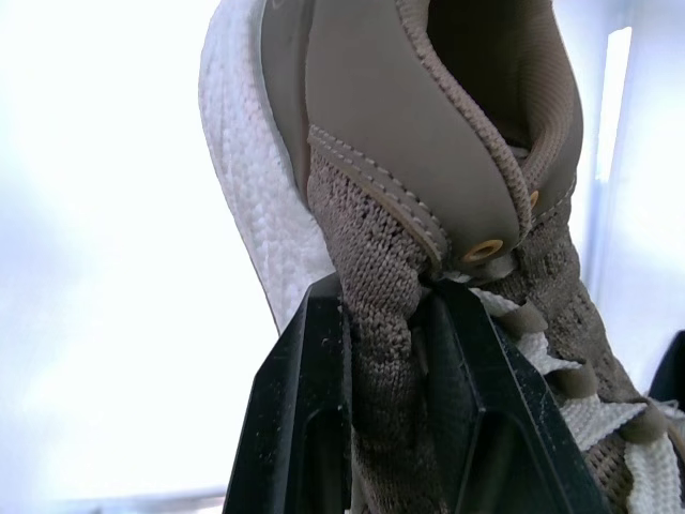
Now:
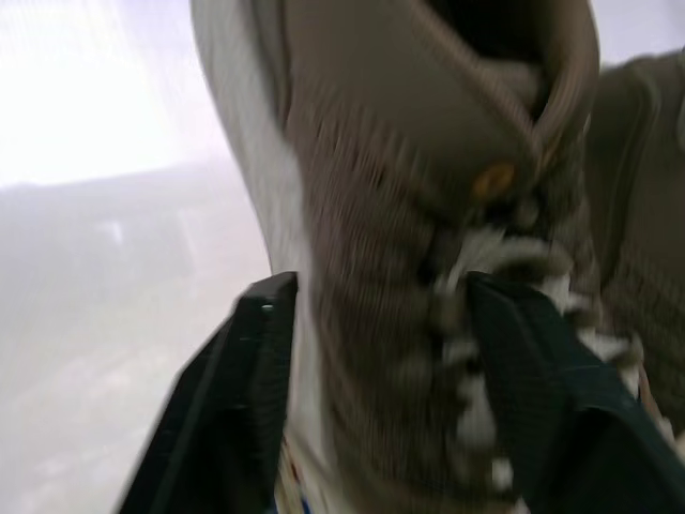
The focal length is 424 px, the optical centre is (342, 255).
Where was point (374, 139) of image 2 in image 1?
moved
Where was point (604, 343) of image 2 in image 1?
on the gripper
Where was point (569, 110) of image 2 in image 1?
moved
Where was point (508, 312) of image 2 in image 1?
on the gripper
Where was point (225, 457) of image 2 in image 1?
on the gripper
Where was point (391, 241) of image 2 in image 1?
moved
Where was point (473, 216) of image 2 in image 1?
moved
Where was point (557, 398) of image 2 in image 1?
on the gripper
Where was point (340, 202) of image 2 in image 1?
moved
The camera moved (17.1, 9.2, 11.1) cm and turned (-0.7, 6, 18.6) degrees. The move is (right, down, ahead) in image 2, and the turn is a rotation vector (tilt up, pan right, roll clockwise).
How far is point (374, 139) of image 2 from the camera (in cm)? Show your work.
Match in image 1: it moved, so can't triangulate
Depth ≈ 7.7 cm
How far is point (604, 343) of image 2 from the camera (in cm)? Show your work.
Match in image 1: it moves with the camera, so can't triangulate
Depth ≈ 10.6 cm
